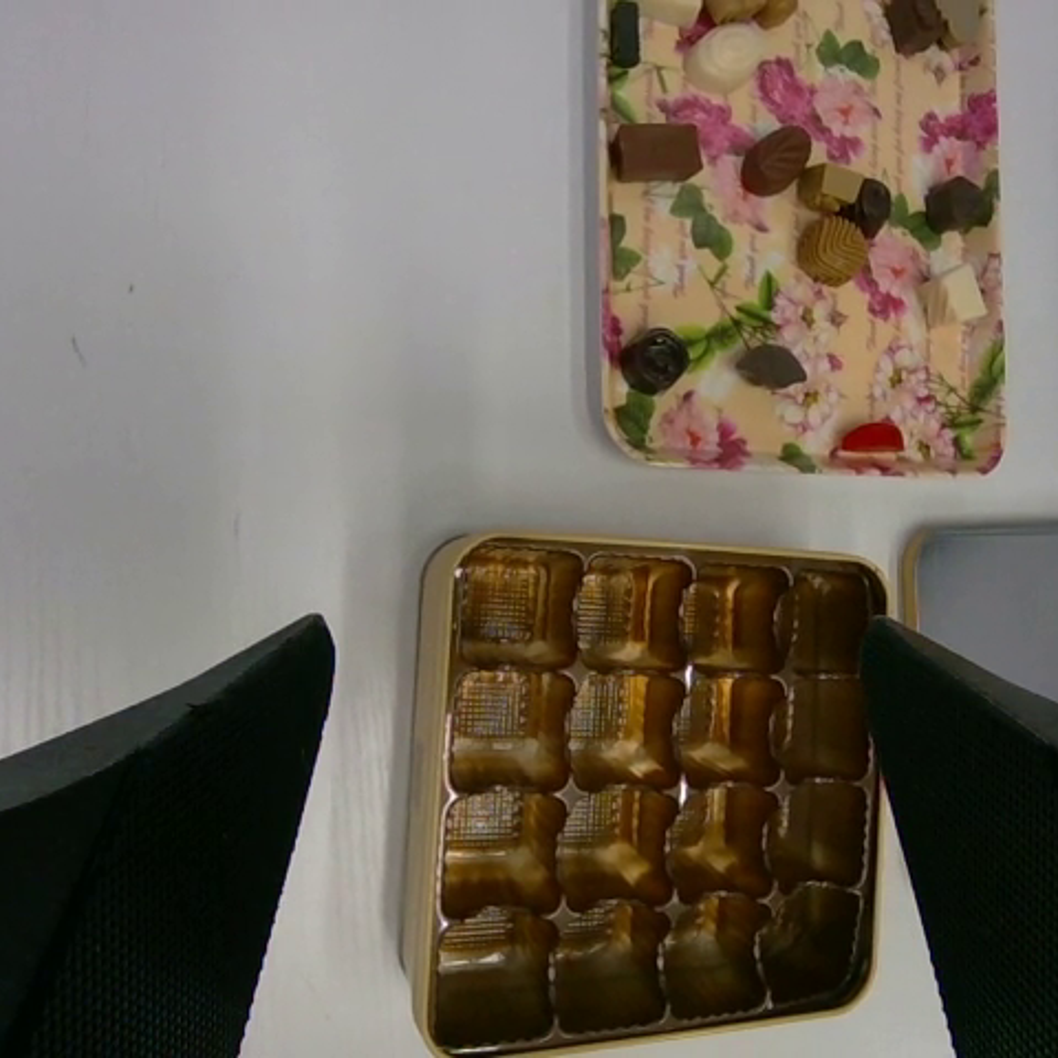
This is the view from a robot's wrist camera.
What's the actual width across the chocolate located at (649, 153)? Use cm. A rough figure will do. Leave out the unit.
2
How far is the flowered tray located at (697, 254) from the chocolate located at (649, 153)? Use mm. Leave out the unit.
47
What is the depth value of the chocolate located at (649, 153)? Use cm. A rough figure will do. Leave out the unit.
36
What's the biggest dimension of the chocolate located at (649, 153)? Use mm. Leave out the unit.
38
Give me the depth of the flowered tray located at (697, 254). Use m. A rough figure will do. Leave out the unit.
0.38
